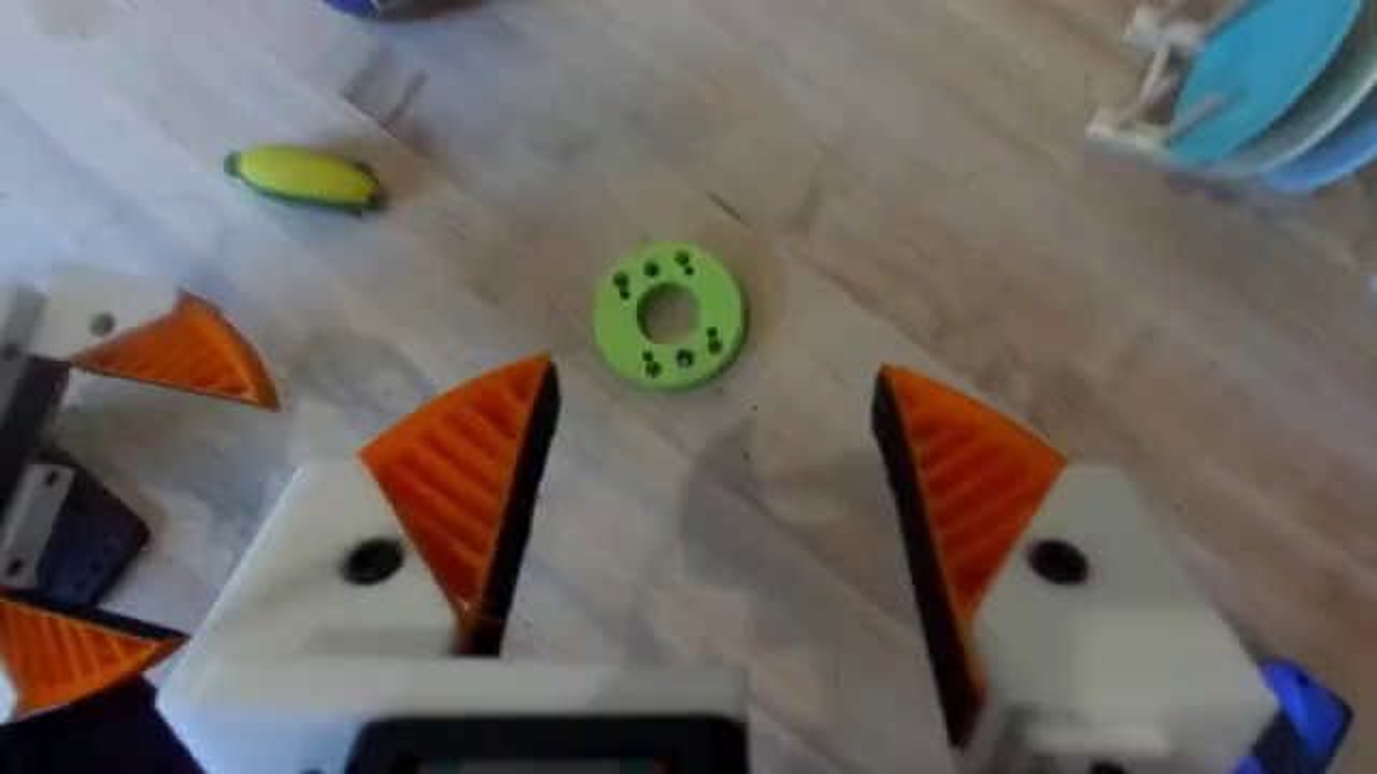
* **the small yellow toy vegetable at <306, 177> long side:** 10 cm.
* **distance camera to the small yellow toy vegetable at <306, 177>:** 49 cm.
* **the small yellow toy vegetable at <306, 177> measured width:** 4 cm.
